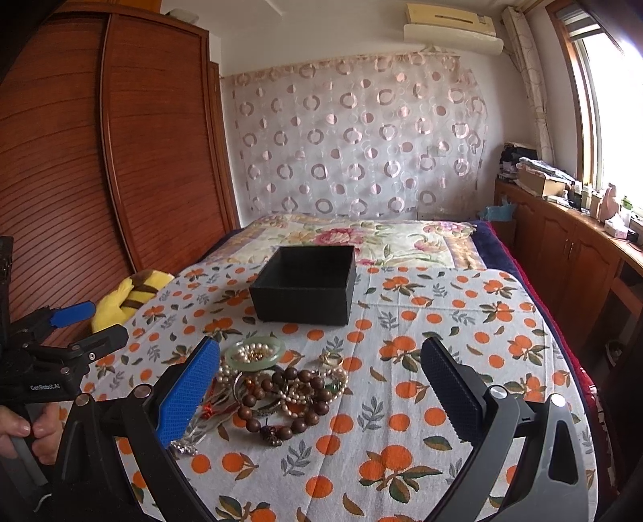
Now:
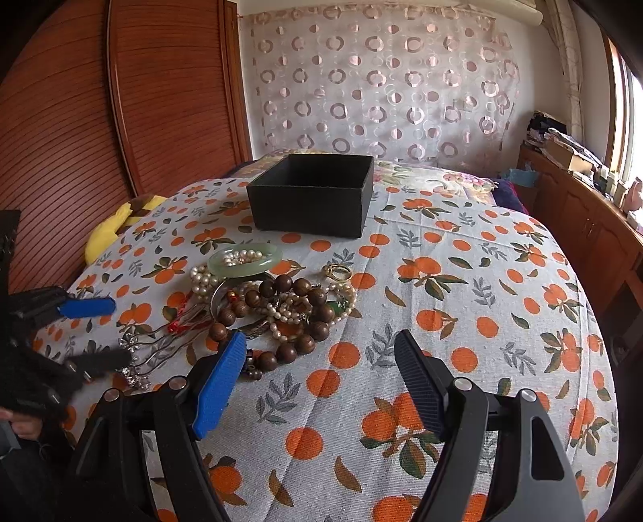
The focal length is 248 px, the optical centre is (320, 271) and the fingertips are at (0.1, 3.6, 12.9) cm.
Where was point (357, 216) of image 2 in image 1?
[343, 309]
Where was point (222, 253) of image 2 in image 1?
[234, 346]
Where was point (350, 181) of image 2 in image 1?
[336, 275]
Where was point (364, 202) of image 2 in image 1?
[348, 294]
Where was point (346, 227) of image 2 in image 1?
[335, 318]
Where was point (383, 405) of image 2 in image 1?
[373, 456]
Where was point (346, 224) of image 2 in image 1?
[334, 316]
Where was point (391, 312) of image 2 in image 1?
[375, 387]
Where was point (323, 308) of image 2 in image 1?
[322, 391]
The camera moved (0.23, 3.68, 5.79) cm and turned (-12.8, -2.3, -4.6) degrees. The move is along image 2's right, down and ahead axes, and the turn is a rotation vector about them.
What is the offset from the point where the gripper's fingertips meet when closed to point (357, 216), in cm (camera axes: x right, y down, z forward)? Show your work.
Same point in image 1: (343, 309)
Lens distortion: too large to triangulate
Depth by eye: about 23.8 cm
Right of the camera = (x - centre x) * depth / focal length = (357 - 320) * 23.8 / 248 = 3.6 cm
Down from the camera = (y - centre y) * depth / focal length = (216 - 271) * 23.8 / 248 = -5.3 cm
Offset = (right, down, depth) - fingertips = (3.6, -5.3, 23.8) - (0.1, 3.6, 12.9) = (3.5, -8.9, 10.9) cm
Between the fingers? no
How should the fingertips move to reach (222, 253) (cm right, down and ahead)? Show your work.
Same point in image 1: (234, 346)
Lens distortion: too large to triangulate
Depth by eye: about 22.9 cm
Right of the camera: about -9.6 cm
Down from the camera: about -1.8 cm
Offset = (right, down, depth) - fingertips = (-9.6, -1.8, 22.9) - (0.1, 3.6, 12.9) = (-9.7, -5.4, 10.0) cm
Between the fingers? no
